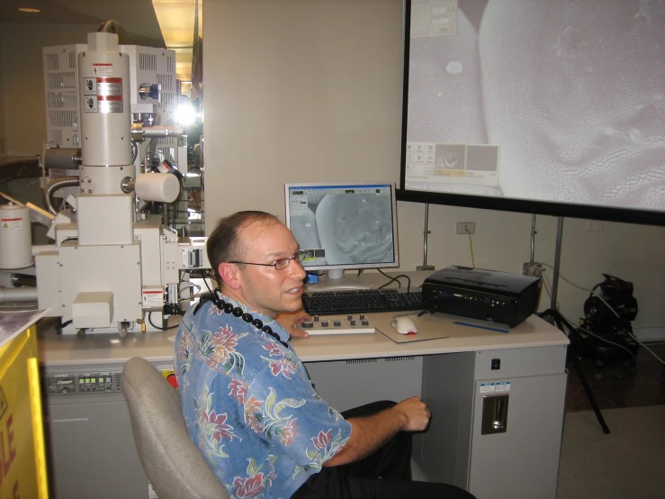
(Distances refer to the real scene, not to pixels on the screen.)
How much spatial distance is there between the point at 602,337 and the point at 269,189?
2310 millimetres

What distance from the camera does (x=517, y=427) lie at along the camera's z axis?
1961 millimetres

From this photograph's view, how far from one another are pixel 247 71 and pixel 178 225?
2.65 feet

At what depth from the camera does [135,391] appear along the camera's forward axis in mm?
1155

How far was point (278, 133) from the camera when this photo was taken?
103 inches

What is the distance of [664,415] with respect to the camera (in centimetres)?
285

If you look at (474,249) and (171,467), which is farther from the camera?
(474,249)

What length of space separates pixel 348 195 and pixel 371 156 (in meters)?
0.47

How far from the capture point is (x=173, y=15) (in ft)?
16.1

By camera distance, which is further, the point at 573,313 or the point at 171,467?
the point at 573,313

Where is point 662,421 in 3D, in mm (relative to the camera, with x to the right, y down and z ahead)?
(1713, 894, 2791)

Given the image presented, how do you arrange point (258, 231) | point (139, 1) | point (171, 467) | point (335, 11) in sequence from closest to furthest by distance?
point (171, 467) → point (258, 231) → point (335, 11) → point (139, 1)

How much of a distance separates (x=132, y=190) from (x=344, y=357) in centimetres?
91

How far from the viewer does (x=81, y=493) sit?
1732 mm

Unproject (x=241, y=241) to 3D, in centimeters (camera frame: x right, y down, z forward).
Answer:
(-22, -2, 133)

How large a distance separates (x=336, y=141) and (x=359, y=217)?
1.71 ft

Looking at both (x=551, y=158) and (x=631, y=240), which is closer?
(x=551, y=158)

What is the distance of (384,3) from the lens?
8.60 ft

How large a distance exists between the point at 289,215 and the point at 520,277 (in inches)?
38.2

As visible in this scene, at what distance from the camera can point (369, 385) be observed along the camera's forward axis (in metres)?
2.48

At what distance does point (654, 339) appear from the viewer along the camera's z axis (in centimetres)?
370

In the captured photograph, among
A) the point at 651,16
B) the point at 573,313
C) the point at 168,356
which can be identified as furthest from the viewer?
the point at 573,313

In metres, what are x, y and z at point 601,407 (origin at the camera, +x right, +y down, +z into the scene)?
(1.46, 0.86, 2.93)
